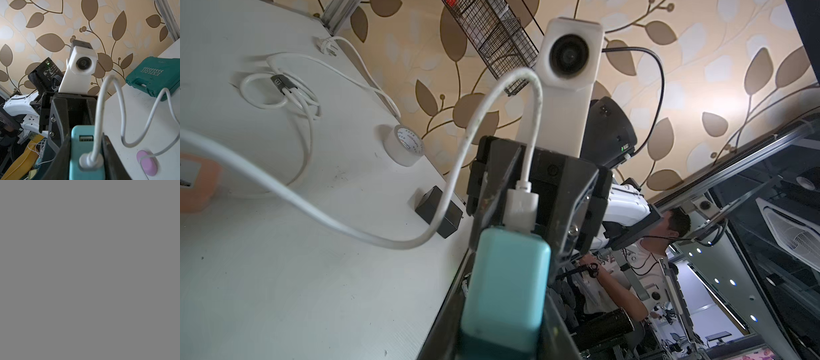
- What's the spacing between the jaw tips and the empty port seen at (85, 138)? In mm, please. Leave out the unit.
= 10
